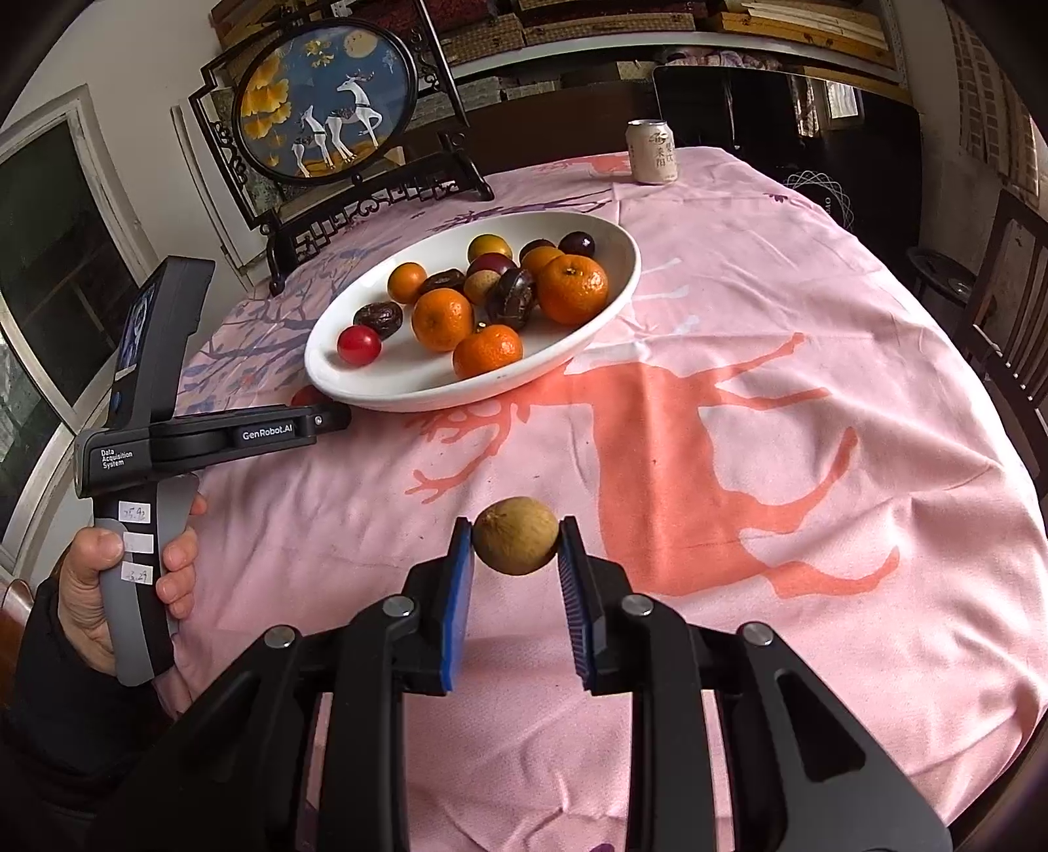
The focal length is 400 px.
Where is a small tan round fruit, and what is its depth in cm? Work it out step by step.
Position in the image: (515, 533)
Edge pixels: (472, 536), (557, 536)
Size in pixels = 557 - 472 = 85 px
Physical size ≈ 2.4 cm
Distance = focal length * physical size / size in pixels = 400 * 2.4 / 85 = 11.3 cm
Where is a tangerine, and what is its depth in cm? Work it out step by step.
Position in the image: (573, 282)
Edge pixels: (537, 290), (608, 290)
Size in pixels = 608 - 537 = 71 px
Physical size ≈ 4.2 cm
Distance = focal length * physical size / size in pixels = 400 * 4.2 / 71 = 23.7 cm
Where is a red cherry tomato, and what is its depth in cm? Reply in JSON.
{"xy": [358, 344], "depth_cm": 26.4}
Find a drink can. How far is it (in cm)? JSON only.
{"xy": [649, 140], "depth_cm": 40.0}
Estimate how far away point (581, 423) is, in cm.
20.1
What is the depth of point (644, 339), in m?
0.23
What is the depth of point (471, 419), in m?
0.22
